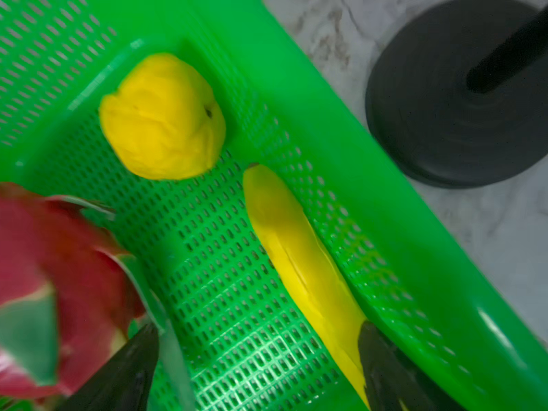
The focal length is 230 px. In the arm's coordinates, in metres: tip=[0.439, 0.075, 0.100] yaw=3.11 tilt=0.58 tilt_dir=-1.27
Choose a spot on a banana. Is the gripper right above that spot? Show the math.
Banana: pixel (302, 263)
Going straight down, the gripper lands at: (278, 286)
Error right in the picture ≈ 0.018 m
Error up in the picture ≈ 0.021 m
Picture right, in the arm's axes = (cos(yaw), sin(yaw)) = (cos(3.11), sin(3.11)) = (-1.000, 0.032)
Picture up, in the arm's axes = (-sin(yaw), cos(yaw)) = (-0.032, -1.000)
Move = error right × picture right + error up × picture up = 0.018 × (-1.000, 0.032) + 0.021 × (-0.032, -1.000) = (-0.019, -0.020) m
Goal = tip + move = (0.439, 0.075) + (-0.019, -0.020) = (0.420, 0.055) m
Length of the move = √((-0.019)² + (-0.020)²) = 0.028 m
Lined up (within 0.02 m)? 0.028 ≥ 0.02, so no
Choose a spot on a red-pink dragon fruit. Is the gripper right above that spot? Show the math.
Red-pink dragon fruit: pixel (6, 284)
Going straight down, the gripper lands at: (278, 286)
Error right in the picture ≈ -0.113 m
Error up in the picture ≈ 0.017 m
Picture right, in the arm's axes = (cos(yaw), sin(yaw)) = (cos(3.11), sin(3.11)) = (-1.000, 0.032)
Picture up, in the arm's axes = (-sin(yaw), cos(yaw)) = (-0.032, -1.000)
Move = error right × picture right + error up × picture up = -0.113 × (-1.000, 0.032) + 0.017 × (-0.032, -1.000) = (0.112, -0.021) m
Goal = tip + move = (0.439, 0.075) + (0.112, -0.021) = (0.551, 0.054) m
Length of the move = √(0.112² + (-0.021)²) = 0.114 m
Lined up (within 0.02 m)? 0.114 ≥ 0.02, so no
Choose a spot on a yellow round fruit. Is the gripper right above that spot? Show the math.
Yellow round fruit: pixel (163, 117)
Going straight down, the gripper lands at: (278, 286)
Error right in the picture ≈ -0.057 m
Error up in the picture ≈ 0.099 m
Picture right, in the arm's axes = (cos(yaw), sin(yaw)) = (cos(3.11), sin(3.11)) = (-1.000, 0.032)
Picture up, in the arm's axes = (-sin(yaw), cos(yaw)) = (-0.032, -1.000)
Move = error right × picture right + error up × picture up = -0.057 × (-1.000, 0.032) + 0.099 × (-0.032, -1.000) = (0.054, -0.101) m
Goal = tip + move = (0.439, 0.075) + (0.054, -0.101) = (0.493, -0.026) m
Length of the move = √(0.054² + (-0.101)²) = 0.115 m
Lined up (within 0.02 m)? 0.115 ≥ 0.02, so no
